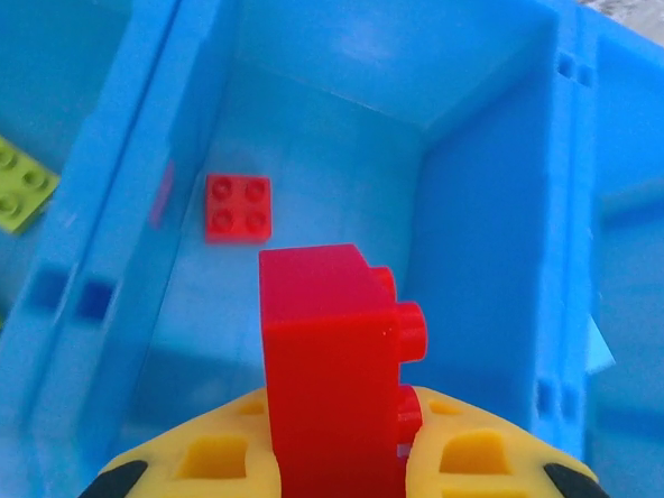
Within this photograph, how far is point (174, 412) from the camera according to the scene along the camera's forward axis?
0.210m

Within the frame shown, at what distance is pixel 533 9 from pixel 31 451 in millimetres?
237

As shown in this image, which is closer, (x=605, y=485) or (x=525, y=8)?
(x=525, y=8)

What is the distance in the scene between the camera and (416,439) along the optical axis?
0.070m

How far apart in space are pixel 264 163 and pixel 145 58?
4.81 inches

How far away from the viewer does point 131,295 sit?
0.131 metres

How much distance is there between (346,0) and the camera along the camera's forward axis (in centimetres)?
20.4

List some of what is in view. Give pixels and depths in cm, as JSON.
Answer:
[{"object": "small red square brick", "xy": [238, 209], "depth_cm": 21.9}, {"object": "lime brick", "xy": [6, 188], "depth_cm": 19.5}]

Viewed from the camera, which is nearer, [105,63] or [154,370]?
[154,370]

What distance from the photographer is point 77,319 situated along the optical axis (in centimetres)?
10.8

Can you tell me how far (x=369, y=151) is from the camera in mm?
270

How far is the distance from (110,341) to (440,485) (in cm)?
9.6

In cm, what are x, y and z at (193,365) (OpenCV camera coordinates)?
(-6.8, 5.7, 21.6)

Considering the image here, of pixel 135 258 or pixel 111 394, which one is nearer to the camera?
pixel 135 258

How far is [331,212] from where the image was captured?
25.4cm

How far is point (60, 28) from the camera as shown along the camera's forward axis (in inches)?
8.96

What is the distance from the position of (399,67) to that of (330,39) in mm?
41

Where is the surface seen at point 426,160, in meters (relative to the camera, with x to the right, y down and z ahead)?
(0.059, -0.055, 0.276)
